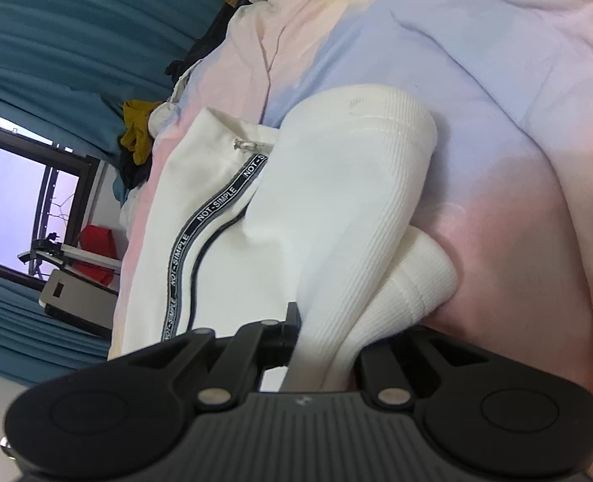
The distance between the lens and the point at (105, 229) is 153.7cm.
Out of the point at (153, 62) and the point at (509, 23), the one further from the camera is the point at (153, 62).
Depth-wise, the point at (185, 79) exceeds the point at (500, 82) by 92.9cm.
